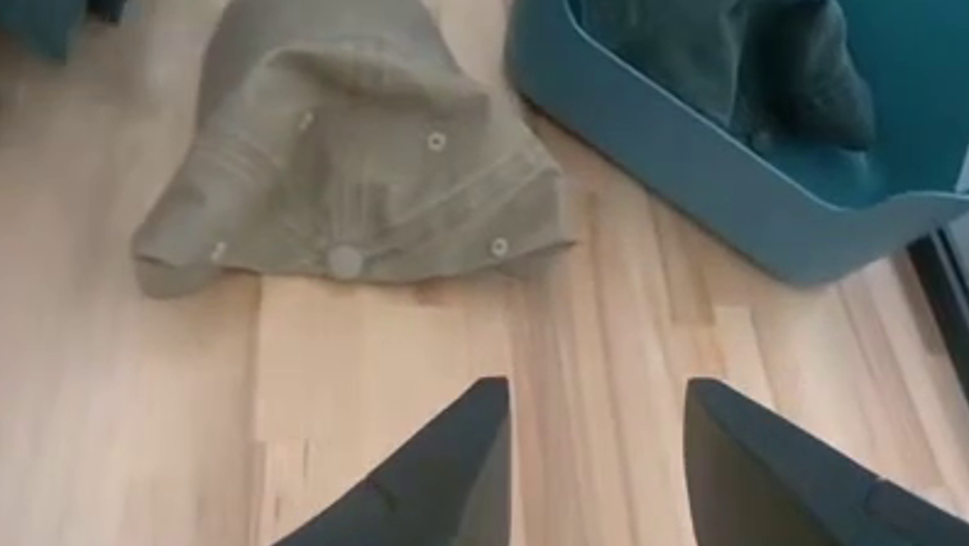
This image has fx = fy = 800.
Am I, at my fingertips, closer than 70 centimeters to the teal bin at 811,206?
Yep
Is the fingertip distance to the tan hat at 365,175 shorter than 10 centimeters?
Nope
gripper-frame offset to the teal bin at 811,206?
Right by 13.1 centimeters, then down by 5.3 centimeters, then forward by 29.3 centimeters
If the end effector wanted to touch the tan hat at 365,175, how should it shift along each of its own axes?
Left by 8.3 centimeters, then down by 2.5 centimeters, then forward by 24.7 centimeters
